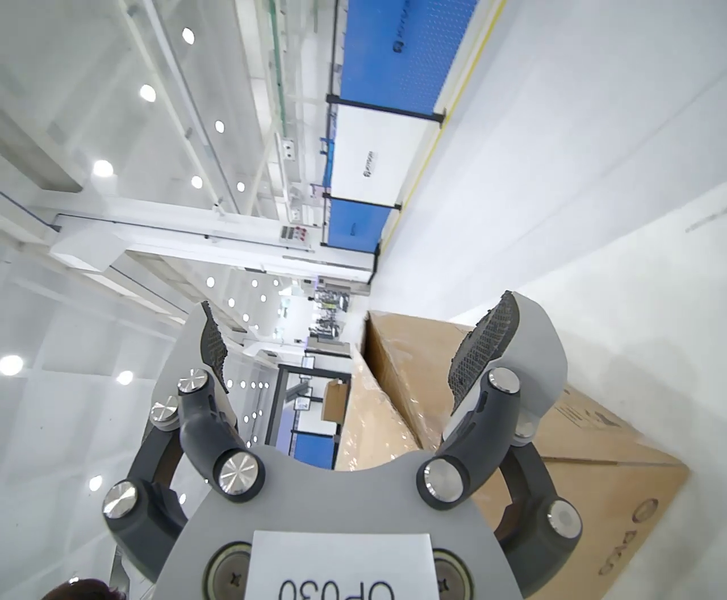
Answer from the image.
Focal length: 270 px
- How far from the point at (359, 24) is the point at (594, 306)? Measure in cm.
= 262.5
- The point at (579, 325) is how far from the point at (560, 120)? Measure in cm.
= 133.2
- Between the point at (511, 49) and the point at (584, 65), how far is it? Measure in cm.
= 72.8
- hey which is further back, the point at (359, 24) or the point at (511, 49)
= point at (359, 24)
